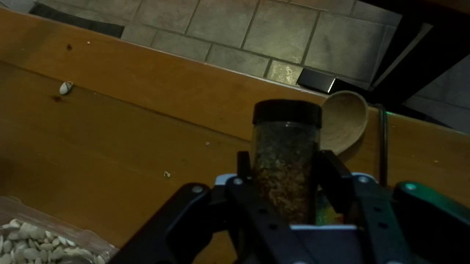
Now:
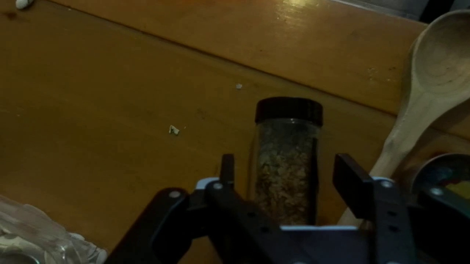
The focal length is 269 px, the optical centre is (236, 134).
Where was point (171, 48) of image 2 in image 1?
[163, 119]
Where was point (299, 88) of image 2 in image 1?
[246, 144]
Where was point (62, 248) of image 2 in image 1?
[107, 253]
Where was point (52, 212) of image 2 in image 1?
[93, 231]
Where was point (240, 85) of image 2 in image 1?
[208, 143]
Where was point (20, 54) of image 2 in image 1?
[64, 126]
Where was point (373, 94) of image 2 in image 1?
hidden
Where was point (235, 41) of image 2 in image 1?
[204, 113]
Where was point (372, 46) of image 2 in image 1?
hidden
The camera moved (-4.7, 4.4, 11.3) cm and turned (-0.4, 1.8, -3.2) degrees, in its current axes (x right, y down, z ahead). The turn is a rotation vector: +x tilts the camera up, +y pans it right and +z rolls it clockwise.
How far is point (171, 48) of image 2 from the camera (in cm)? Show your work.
Match in image 1: (163, 119)
Lens distortion: small
Corrected for the turn = (163, 119) rotated by (0.4, -1.8, 3.2) degrees = (155, 113)
Parallax in y = 113 - 48 = 65 px
Pixels from centre = 113 - 134 = -21 px
Depth = (focal length · move down - pixels from centre · move ahead) / parallax = (269 · 4.4 - (-21) · 11.3) / 65 = (1183.6 - (-237.3)) / 65 = 1420.9 / 65 = 21.9 cm
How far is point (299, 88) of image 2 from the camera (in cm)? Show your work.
Match in image 1: (246, 144)
Lens distortion: small
Corrected for the turn = (246, 144) rotated by (0.4, -1.8, 3.2) degrees = (237, 142)
Parallax in x = 237 - 299 = -62 px
Pixels from centre = 237 - 236 = 1 px
Depth = (focal length · move right - pixels from centre · move ahead) / parallax = (269 · (-4.7) - 1 · 11.3) / (-62) = (-1264.3 - 11.3) / (-62) = -1275.6 / (-62) = 20.6 cm
